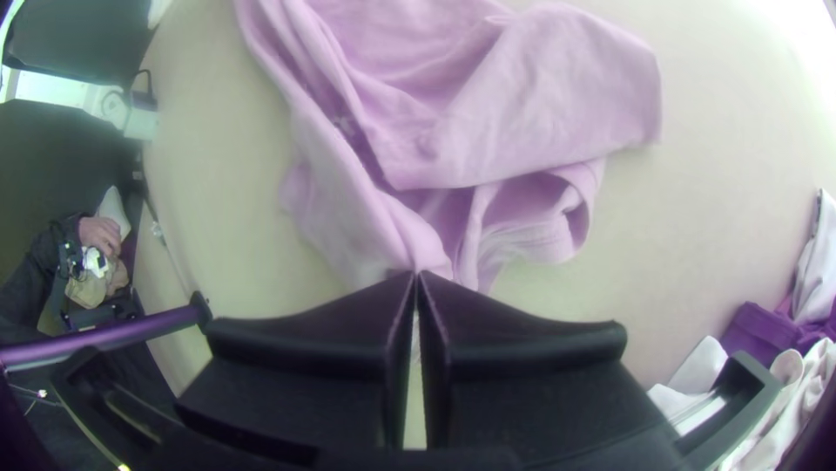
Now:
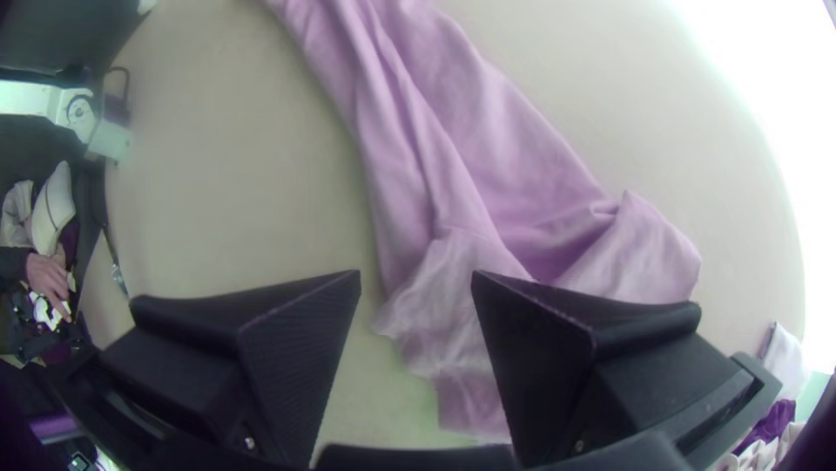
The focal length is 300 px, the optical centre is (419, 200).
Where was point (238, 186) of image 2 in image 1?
[230, 110]
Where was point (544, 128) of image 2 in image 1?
out of view
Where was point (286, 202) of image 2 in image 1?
[262, 106]
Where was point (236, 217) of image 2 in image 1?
[230, 134]
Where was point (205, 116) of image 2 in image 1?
[205, 74]
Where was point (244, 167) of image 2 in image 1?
[233, 95]
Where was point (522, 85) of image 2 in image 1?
out of view
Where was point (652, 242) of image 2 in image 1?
[567, 31]
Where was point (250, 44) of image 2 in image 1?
[231, 13]
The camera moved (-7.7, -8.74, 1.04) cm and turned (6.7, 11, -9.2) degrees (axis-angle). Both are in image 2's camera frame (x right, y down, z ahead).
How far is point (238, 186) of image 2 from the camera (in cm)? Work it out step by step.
Match in image 1: (230, 110)
Lens distortion: too large to triangulate
Depth ≈ 21.6 cm
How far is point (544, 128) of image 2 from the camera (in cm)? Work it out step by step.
Match in image 1: out of view, so can't triangulate
Depth ≈ 19.5 cm
